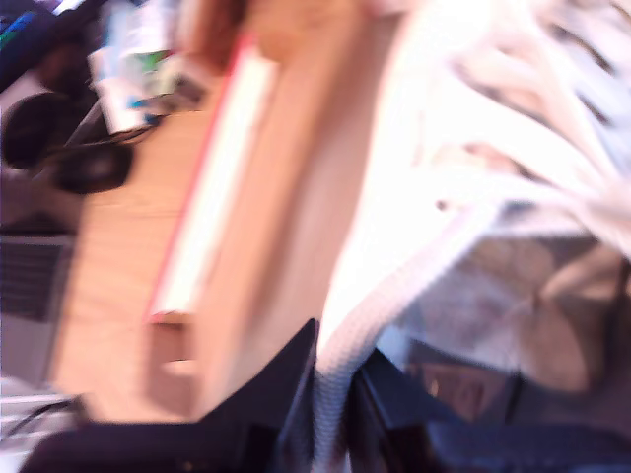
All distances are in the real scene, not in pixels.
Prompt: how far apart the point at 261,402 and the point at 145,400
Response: 0.496 m

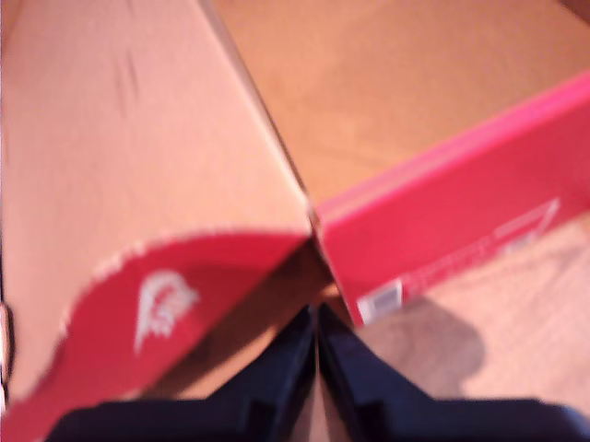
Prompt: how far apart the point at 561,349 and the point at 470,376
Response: 0.041 m

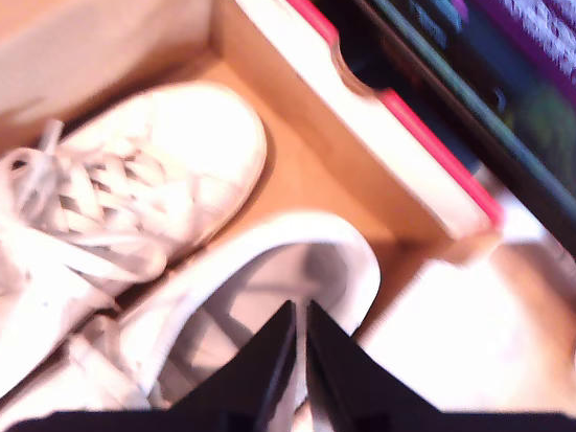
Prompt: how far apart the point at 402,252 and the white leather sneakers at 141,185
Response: 0.164 m

